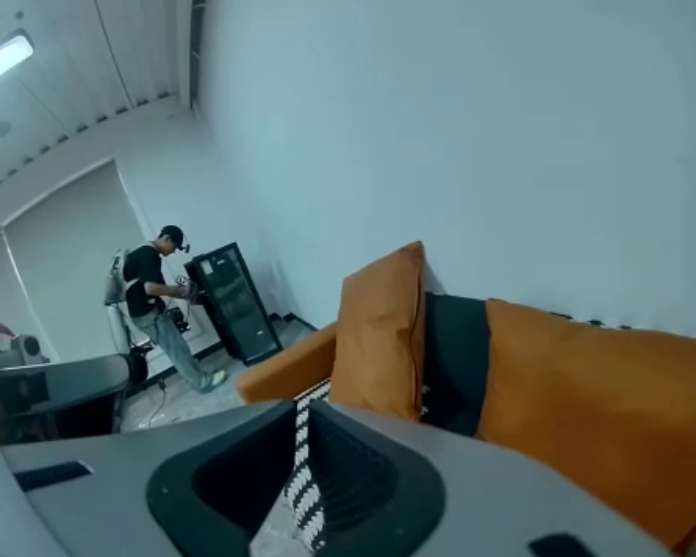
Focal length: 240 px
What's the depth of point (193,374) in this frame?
1.58 m.

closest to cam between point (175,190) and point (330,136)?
Point (330,136).

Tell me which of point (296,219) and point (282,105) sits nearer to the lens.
Point (282,105).

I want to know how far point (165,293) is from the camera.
1.37 m.

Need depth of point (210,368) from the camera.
2.03 m.

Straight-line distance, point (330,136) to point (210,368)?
2.29 m.

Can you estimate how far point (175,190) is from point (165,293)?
1.31 m.

